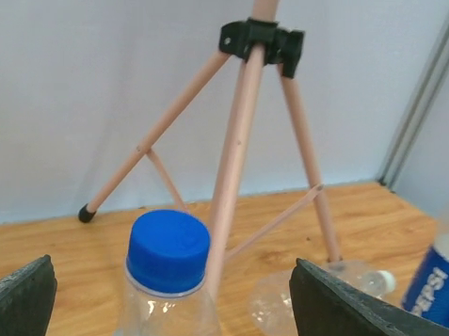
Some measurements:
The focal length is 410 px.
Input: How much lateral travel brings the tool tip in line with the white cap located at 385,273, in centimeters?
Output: right 25.1cm
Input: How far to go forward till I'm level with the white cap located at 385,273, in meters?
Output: about 0.177m
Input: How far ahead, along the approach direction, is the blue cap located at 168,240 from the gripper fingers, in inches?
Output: about 0.3in
